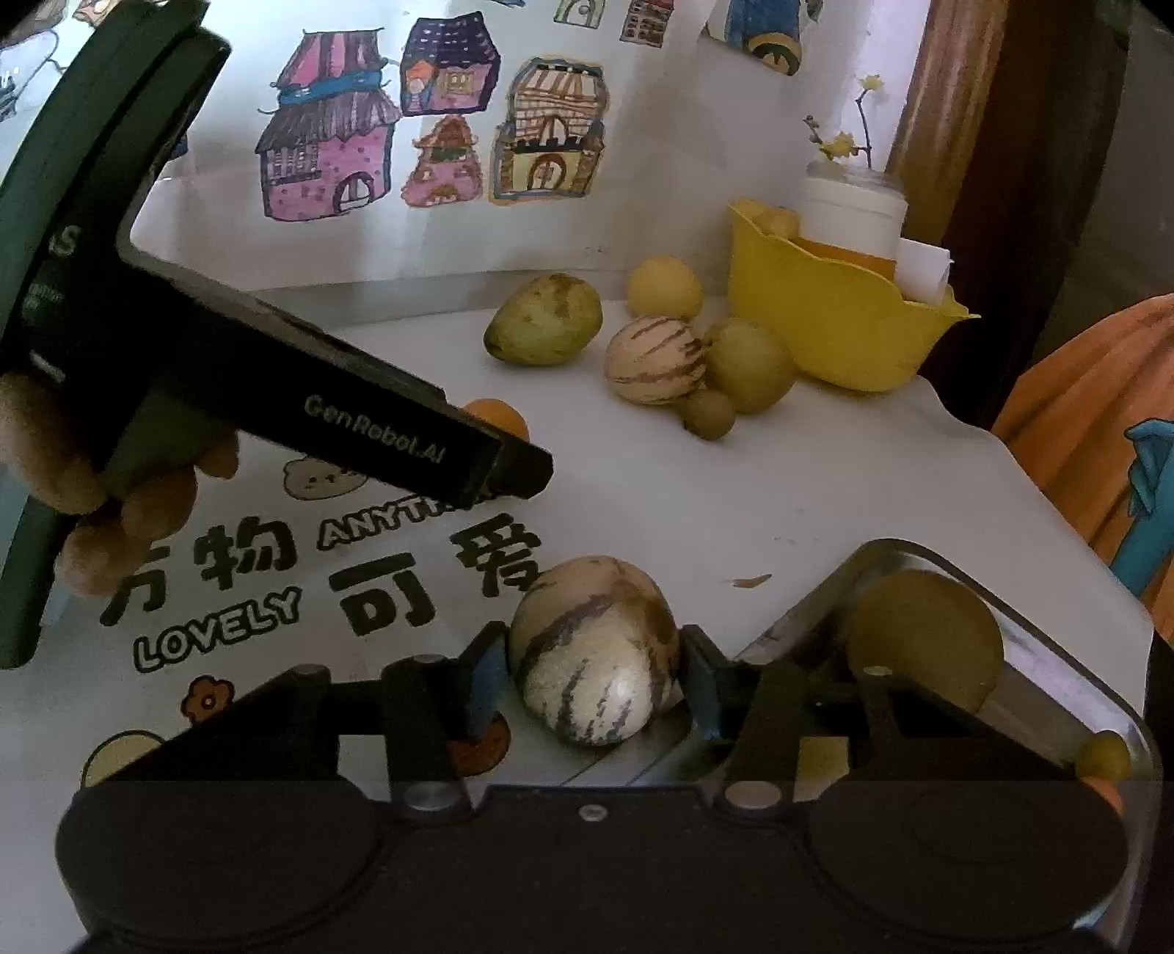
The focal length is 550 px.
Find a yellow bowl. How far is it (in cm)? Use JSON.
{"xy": [845, 323], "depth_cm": 32.1}
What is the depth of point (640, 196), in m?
0.357
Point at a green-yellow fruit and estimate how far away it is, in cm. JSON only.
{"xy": [552, 316], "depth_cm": 28.3}
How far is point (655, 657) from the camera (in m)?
0.135
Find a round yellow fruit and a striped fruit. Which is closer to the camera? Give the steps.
Round yellow fruit: at (662, 286), depth ≈ 36.0 cm
Striped fruit: at (593, 634), depth ≈ 13.2 cm
Depths: 13.2 < 36.0
Answer: striped fruit
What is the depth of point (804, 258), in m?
0.302
